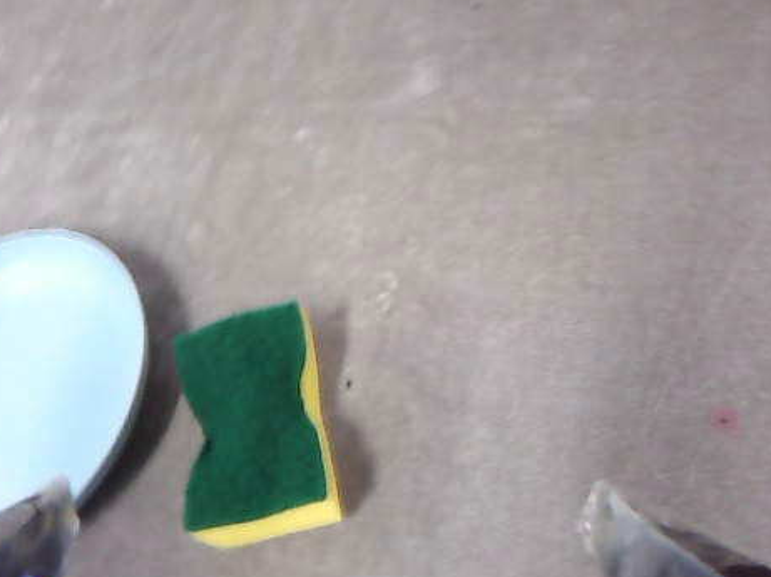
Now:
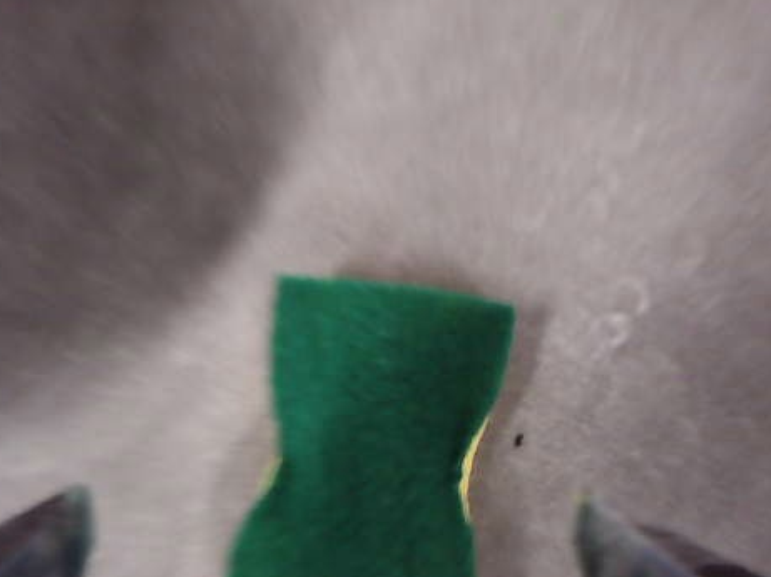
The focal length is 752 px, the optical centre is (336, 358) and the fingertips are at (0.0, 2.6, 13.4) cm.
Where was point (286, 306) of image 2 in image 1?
[181, 353]
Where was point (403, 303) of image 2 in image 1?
[237, 322]
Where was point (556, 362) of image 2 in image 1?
[357, 333]
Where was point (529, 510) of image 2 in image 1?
[365, 418]
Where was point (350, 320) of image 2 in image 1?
[211, 342]
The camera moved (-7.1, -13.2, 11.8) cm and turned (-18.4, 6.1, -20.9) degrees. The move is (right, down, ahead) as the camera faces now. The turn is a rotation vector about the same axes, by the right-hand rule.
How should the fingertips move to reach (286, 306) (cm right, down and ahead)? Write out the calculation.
Match in image 1: (181, 353)
Lens distortion: small
Without the rotation = (181, 353) rotated by (18.4, -6.1, 20.9) degrees = (143, 26)
Disparity in y = 26 - 306 = -280 px
Pixels from centre = 26 - 358 = -332 px
Depth = (focal length * move down - pixels from centre * move ahead) / disparity = (752 * (-13.2) - (-332) * 11.8) / (-280) = (-9926.4 - (-3917.6)) / (-280) = -6008.8 / (-280) = 21.5 cm
Right of the camera = (x - centre x) * depth / focal length = (286 - 336) * 21.5 / 752 = -1.4 cm
Down from the camera = (y - centre y) * depth / focal length = (306 - 358) * 21.5 / 752 = -1.5 cm
From the fingertips = (right, down, depth) - fingertips = (-1.4, -1.5, 21.5) - (0.0, 2.6, 13.4) = (-1.4, -4.1, 8.1) cm
Between the fingers? no
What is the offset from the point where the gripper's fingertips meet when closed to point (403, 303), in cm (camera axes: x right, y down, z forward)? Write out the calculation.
Match in image 1: (237, 322)
Lens distortion: small
Without the rotation = (237, 322) rotated by (18.4, -6.1, 20.9) degrees = (212, 16)
Disparity in y = 16 - 303 = -287 px
Pixels from centre = 16 - 358 = -342 px
Depth = (focal length * move down - pixels from centre * move ahead) / disparity = (752 * (-13.2) - (-342) * 11.8) / (-287) = (-9926.4 - (-4035.6)) / (-287) = -5890.8 / (-287) = 20.5 cm
Right of the camera = (x - centre x) * depth / focal length = (403 - 336) * 20.5 / 752 = 1.8 cm
Down from the camera = (y - centre y) * depth / focal length = (303 - 358) * 20.5 / 752 = -1.5 cm
From the fingertips = (right, down, depth) - fingertips = (1.8, -1.5, 20.5) - (0.0, 2.6, 13.4) = (1.8, -4.1, 7.1) cm
Between the fingers? no
